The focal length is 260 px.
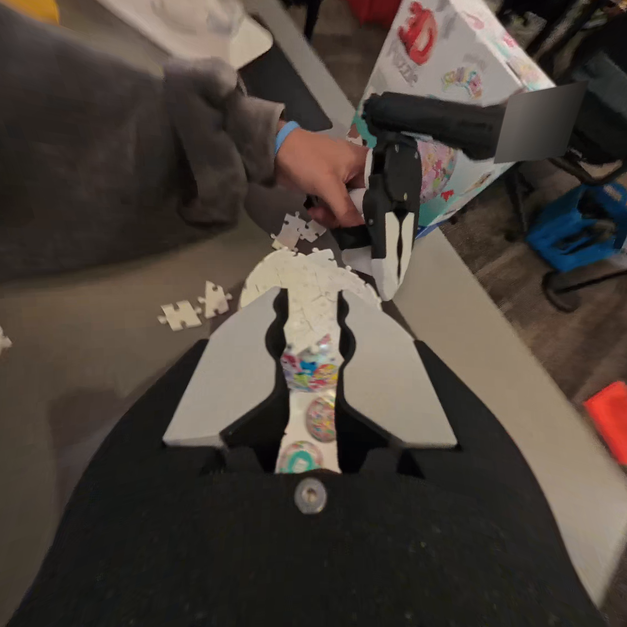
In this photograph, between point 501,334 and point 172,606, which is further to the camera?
point 501,334

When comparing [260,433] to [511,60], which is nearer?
[260,433]

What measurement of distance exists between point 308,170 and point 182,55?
0.32 metres

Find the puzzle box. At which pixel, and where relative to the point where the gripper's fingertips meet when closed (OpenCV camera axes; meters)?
(451, 68), offset (0.136, -0.231, 0.115)

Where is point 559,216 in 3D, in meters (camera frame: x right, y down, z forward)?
(1.318, -0.523, 1.411)

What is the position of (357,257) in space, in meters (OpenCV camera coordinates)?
(0.046, -0.060, 0.278)

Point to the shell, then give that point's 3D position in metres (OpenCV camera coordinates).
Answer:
(312, 305), at (-0.001, -0.006, 0.197)

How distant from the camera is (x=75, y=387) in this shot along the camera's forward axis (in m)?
0.23

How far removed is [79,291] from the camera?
0.25 metres

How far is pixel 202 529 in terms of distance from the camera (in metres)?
0.04

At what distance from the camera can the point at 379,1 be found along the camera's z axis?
173.0 cm

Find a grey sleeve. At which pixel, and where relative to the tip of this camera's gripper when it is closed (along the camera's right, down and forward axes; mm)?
[119, 142], offset (-165, -135, 81)

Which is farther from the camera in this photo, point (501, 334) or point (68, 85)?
point (501, 334)

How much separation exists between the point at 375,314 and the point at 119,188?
262mm

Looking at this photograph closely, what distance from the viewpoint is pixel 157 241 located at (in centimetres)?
27.9

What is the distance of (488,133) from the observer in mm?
181

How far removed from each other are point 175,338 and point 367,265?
209mm

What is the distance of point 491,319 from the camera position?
0.39 m

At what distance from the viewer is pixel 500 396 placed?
350mm

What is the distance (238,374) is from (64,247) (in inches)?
10.76
